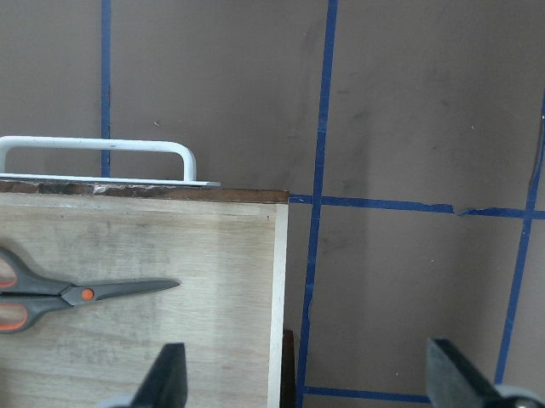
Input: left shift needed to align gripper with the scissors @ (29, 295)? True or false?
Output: True.
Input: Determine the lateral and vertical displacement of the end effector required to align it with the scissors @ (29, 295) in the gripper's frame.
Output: Left: 8.9in, then down: 1.6in.
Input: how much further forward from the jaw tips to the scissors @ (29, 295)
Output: Roughly 7.0in.
